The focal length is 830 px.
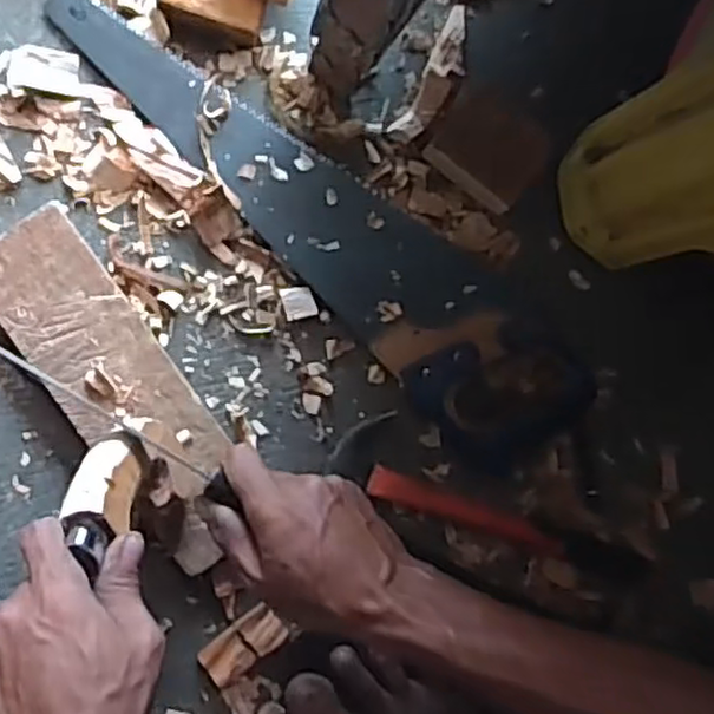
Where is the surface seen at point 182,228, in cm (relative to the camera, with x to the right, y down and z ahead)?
(-13.0, -9.6, 60.4)

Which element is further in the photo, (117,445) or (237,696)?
(237,696)

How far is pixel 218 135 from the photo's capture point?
604 millimetres

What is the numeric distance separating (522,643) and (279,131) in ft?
1.254

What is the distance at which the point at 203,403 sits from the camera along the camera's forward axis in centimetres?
60.0

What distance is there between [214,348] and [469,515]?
22.2cm

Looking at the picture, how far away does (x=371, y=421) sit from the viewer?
62.1 cm

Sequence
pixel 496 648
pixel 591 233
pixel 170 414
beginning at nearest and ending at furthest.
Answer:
pixel 496 648 < pixel 170 414 < pixel 591 233

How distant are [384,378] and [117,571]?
0.265m

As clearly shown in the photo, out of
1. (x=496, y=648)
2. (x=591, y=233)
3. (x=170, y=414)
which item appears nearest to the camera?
(x=496, y=648)

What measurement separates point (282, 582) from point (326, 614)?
0.100 ft

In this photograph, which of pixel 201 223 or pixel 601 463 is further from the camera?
pixel 601 463

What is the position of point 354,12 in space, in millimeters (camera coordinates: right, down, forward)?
(-3, -218, 524)

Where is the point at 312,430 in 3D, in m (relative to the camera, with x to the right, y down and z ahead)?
(-0.035, 0.054, 0.623)

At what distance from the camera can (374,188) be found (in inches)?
24.82

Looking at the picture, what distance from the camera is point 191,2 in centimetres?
58.7

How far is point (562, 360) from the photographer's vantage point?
0.651 meters

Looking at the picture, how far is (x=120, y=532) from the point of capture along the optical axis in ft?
1.443

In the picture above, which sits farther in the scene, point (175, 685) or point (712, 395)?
point (712, 395)

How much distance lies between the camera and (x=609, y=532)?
0.665 metres

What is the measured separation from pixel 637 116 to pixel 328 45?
0.217m

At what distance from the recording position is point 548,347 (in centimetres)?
65.3

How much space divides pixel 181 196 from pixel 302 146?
0.097 meters
